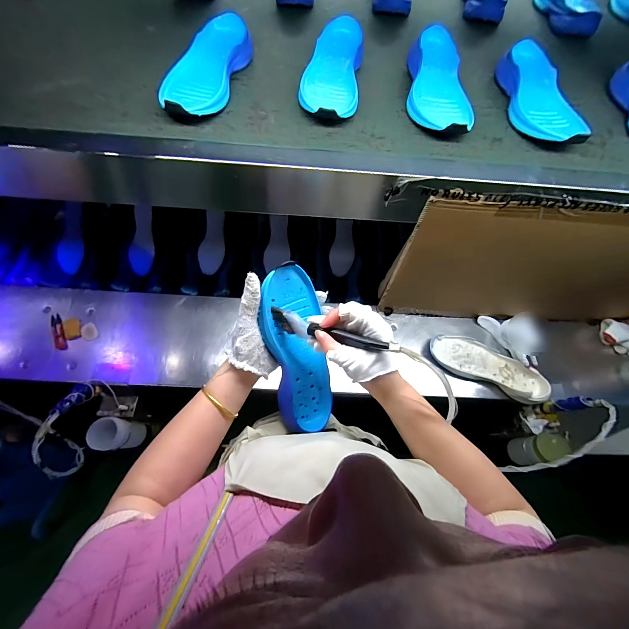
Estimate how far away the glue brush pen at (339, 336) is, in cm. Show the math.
Opposite edges: (271, 312), (397, 352)
Physical span across the view ≈ 15.7 cm
Span in pixels = √((397 − 271)² + (352 − 312)²) = 132 px
Focal length ≈ 300 px
Depth = focal length × physical span / span in pixels = 300 × 15.7 / 132 = 35.7 cm
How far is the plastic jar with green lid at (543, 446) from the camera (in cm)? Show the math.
Opposite edges: (508, 456), (569, 442)
Physical span across the view ≈ 16.2 cm
Span in pixels = √((569 − 508)² + (456 − 442)²) = 63 px
Depth = focal length × physical span / span in pixels = 300 × 16.2 / 63 = 77.1 cm
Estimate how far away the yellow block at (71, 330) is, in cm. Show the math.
Opposite edges: (72, 317), (72, 340)
Physical span across the view ≈ 5.7 cm
Span in pixels = 340 − 317 = 23 px
Depth = focal length × physical span / span in pixels = 300 × 5.7 / 23 = 74.3 cm
